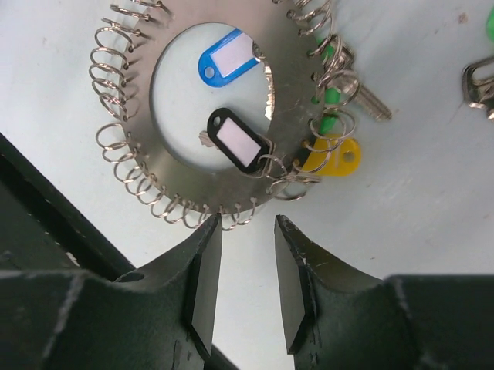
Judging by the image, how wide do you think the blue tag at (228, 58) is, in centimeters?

2.3

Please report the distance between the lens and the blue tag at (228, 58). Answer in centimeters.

17.5

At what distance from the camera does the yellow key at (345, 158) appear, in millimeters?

165

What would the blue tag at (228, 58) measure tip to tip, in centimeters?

3.6

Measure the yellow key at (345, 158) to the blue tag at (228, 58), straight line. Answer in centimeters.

8.8

